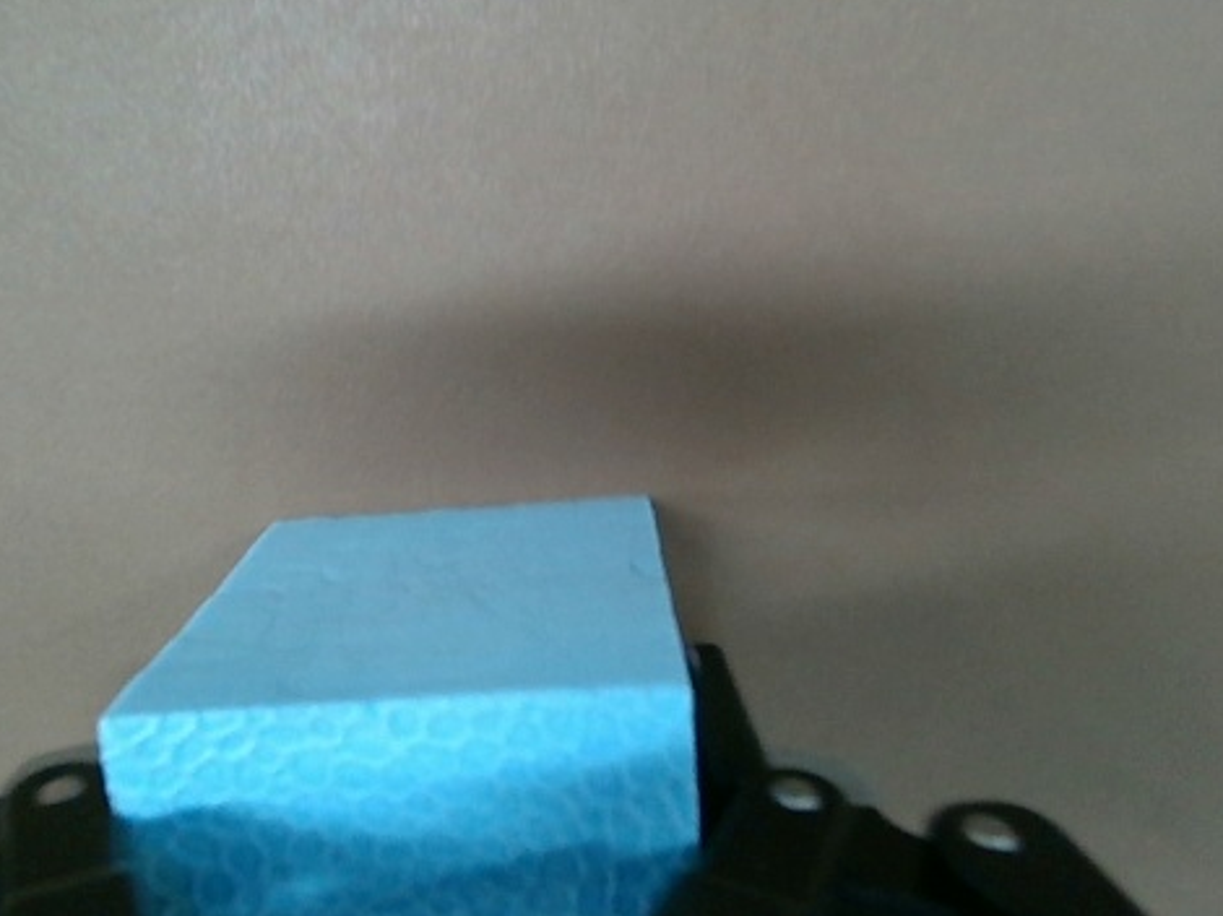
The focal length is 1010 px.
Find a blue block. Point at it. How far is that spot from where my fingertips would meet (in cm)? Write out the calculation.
Where the fingertips would meet: pixel (465, 685), depth ≈ 16.4 cm
Blue block: pixel (417, 724), depth ≈ 10.3 cm
Forward = object depth − fingertip depth = 10.3 − 16.4 = -6.1 cm
Right of the fingertips ≈ -0.1 cm
Down from the fingertips ≈ -1.8 cm
Distance = √(forward² + right² + down²) = √((-6.1)² + (-0.1)² + (-1.8)²) = 6.4 cm
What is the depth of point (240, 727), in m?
0.103
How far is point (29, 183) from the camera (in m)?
0.153
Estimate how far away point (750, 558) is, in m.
0.157
